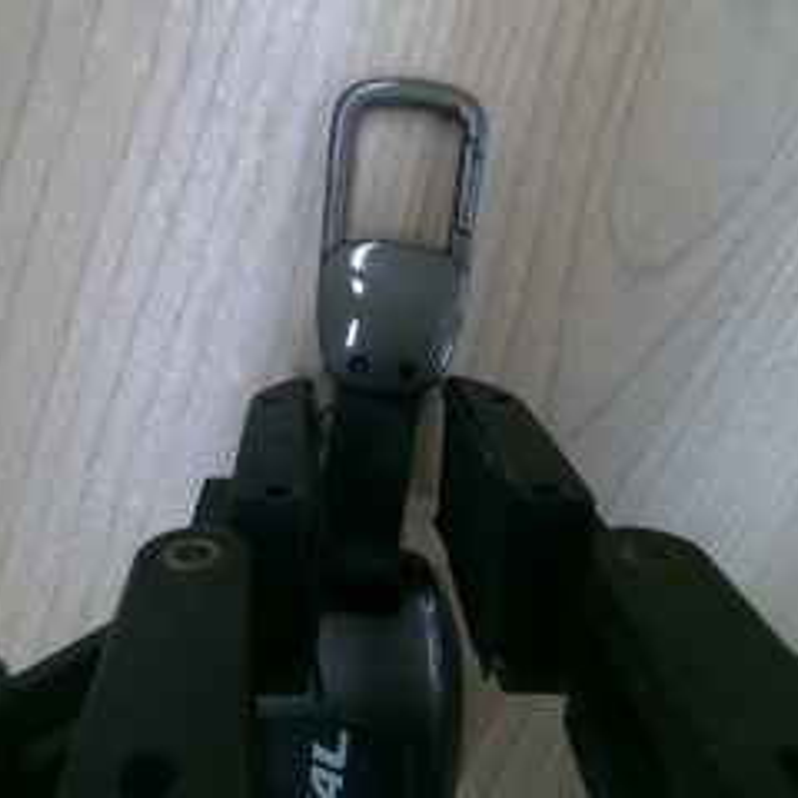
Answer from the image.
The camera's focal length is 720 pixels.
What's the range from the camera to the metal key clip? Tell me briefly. Roughly 0.086 m from the viewpoint.
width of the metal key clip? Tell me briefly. 0.021 m or so.
